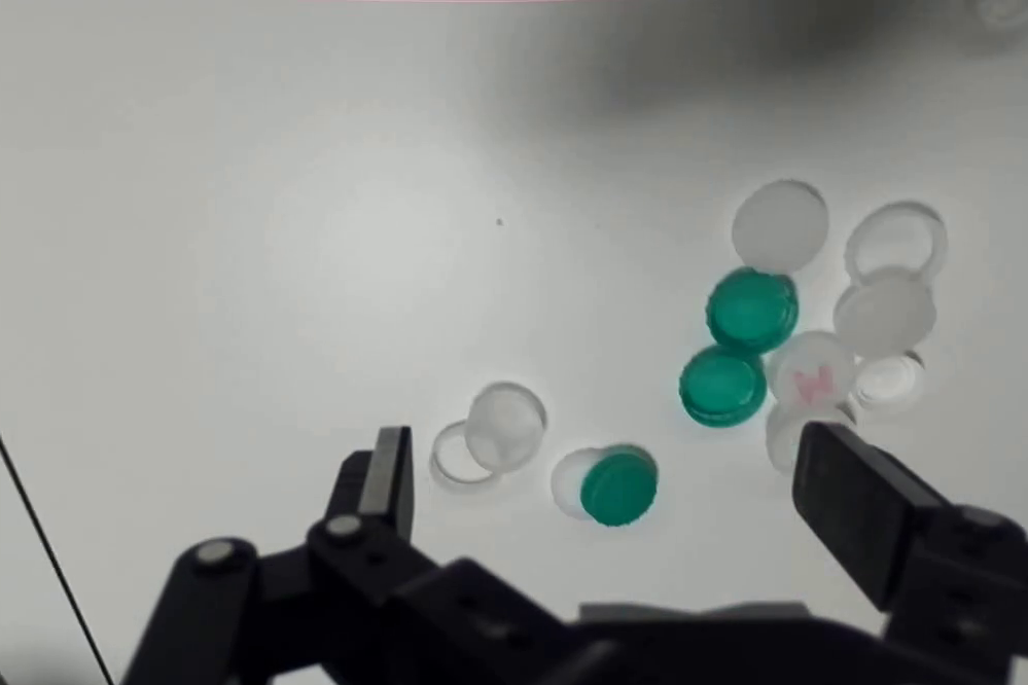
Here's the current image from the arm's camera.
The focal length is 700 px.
(1) If this image were displayed normally, would the green cap @ <754, 296> show up on the left or right half?
Solution: right
(2) Suppose a haze effect is added that grows stronger toward the top of the picture; which of the green cap @ <754, 296> or the green disc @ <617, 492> looks hazier?
Solution: the green cap
